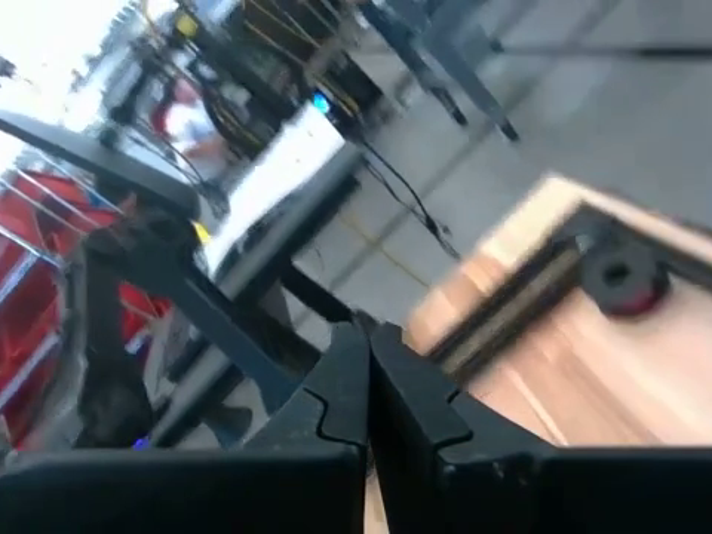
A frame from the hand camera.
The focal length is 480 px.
Need to know how much deeper the spot at [49, 229] is than the spot at [123, 347]. I'd say 81.4 in.
Under 64 in from the camera, the spot at [549, 46]? Yes or no? no
Do you think the spot at [224, 111] or the spot at [640, 362] is closer to the camera? Closer: the spot at [640, 362]
Give me the range from the camera to the spot at [89, 260]. Somewhere near 15.5 in.
The spot at [516, 328] — depth? It's roughly 21.8 in from the lens.
